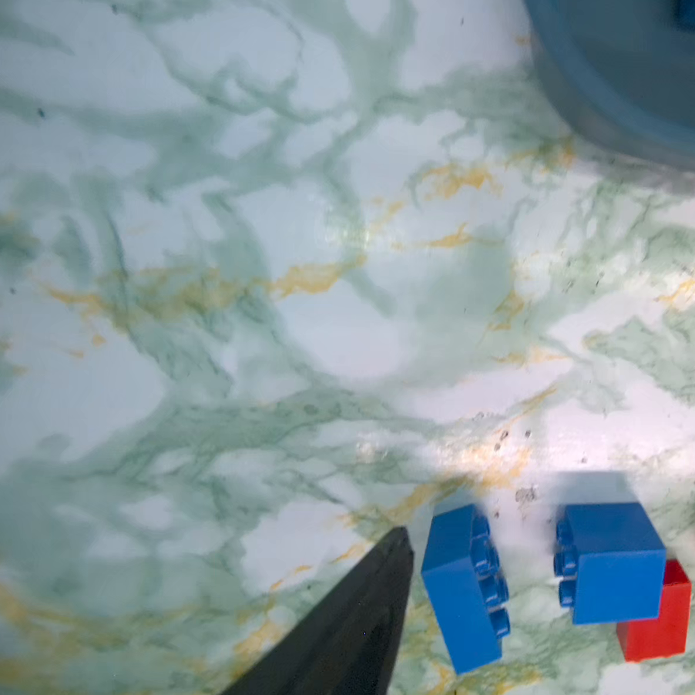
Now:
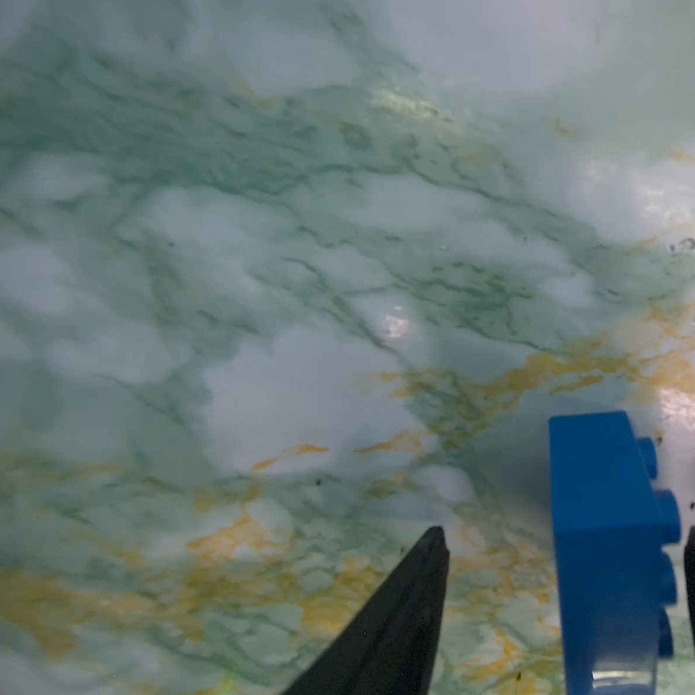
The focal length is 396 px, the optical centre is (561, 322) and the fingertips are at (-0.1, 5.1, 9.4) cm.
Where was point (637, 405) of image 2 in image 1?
[479, 498]
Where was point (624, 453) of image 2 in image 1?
[464, 527]
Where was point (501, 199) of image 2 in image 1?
[384, 419]
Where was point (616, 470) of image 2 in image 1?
[460, 538]
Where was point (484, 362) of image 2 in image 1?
[391, 496]
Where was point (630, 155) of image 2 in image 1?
[440, 386]
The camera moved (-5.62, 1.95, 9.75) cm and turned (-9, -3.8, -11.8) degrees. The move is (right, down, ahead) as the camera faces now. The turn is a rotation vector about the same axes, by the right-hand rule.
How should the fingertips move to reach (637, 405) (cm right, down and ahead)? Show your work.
Match in image 1: (479, 498)
Lens distortion: small
With the camera's turn undone = (479, 498) rotated by (9, 3.8, 11.8) degrees = (484, 410)
Shift in x = 484 - 637 = -153 px
Pixels from centre = 484 - 561 = -77 px
Depth = (focal length · move right - pixels from centre · move ahead) / shift = (396 · (-5.62) - (-77) · 9.75) / (-153) = (-2225.52 - (-750.75)) / (-153) = -1474.77 / (-153) = 9.6 cm
Right of the camera = (x - centre x) · depth / focal length = (637 - 561) · 9.6 / 396 = 1.8 cm
Down from the camera = (y - centre y) · depth / focal length = (405 - 322) · 9.6 / 396 = 2.0 cm
From the fingertips = (right, down, depth) - fingertips = (1.8, 2.0, 9.6) - (-0.1, 5.1, 9.4) = (1.9, -3.1, 0.2) cm
Between the fingers? no
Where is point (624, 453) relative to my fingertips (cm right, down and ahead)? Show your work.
Match in image 1: (464, 527)
Lens distortion: small
With the camera's turn undone = (464, 527) rotated by (9, 3.8, 11.8) degrees = (466, 432)
Shift in x = 466 - 624 = -158 px
Pixels from centre = 466 - 561 = -95 px
Depth = (focal length · move right - pixels from centre · move ahead) / shift = (396 · (-5.62) - (-95) · 9.75) / (-158) = (-2225.52 - (-926.25)) / (-158) = -1299.27 / (-158) = 8.2 cm
Right of the camera ≈ 1.3 cm
Down from the camera ≈ 2.5 cm
From the fingertips = (right, down, depth) - fingertips = (1.3, 2.5, 8.2) - (-0.1, 5.1, 9.4) = (1.4, -2.6, -1.2) cm
Between the fingers? no
